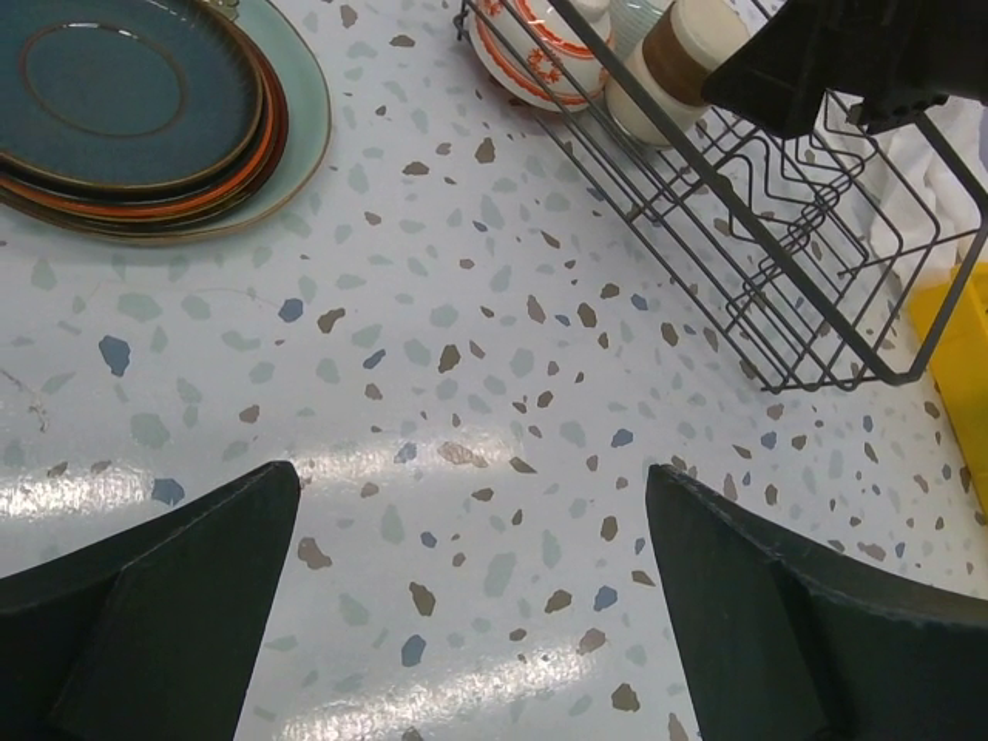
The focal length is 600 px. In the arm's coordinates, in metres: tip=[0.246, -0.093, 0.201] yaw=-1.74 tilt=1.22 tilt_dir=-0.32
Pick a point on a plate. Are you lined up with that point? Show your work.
Plate: at (131, 93)
Where the gripper would land, going straight down: (346, 537)
Error right in the picture: about -0.130 m
Error up in the picture: about 0.206 m
Picture right, in the arm's axes = (cos(yaw), sin(yaw)) = (cos(-1.74), sin(-1.74)) = (-0.168, -0.986)
Picture up, in the arm's axes = (-sin(yaw), cos(yaw)) = (0.986, -0.168)
Move = error right * picture right + error up * picture up = -0.130 * (-0.168, -0.986) + 0.206 * (0.986, -0.168) = (0.225, 0.094) m
Target = tip + move = (0.246, -0.093) + (0.225, 0.094) = (0.471, 0.001) m
Length of the move = sqrt(0.225^2 + 0.094^2) = 0.244 m
Lined up (within 0.02 m)? 0.244 >= 0.02, so no
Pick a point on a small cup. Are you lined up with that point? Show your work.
Small cup: at (701, 31)
Where the gripper would land, going straight down: (346, 537)
Error right in the picture: about 0.186 m
Error up in the picture: about 0.319 m
Picture right, in the arm's axes = (cos(yaw), sin(yaw)) = (cos(-1.74), sin(-1.74)) = (-0.168, -0.986)
Picture up, in the arm's axes = (-sin(yaw), cos(yaw)) = (0.986, -0.168)
Move = error right * picture right + error up * picture up = 0.186 * (-0.168, -0.986) + 0.319 * (0.986, -0.168) = (0.283, -0.237) m
Target = tip + move = (0.246, -0.093) + (0.283, -0.237) = (0.529, -0.330) m
Length of the move = sqrt(0.283^2 + (-0.237)^2) = 0.369 m
Lined up (within 0.02 m)? 0.369 >= 0.02, so no
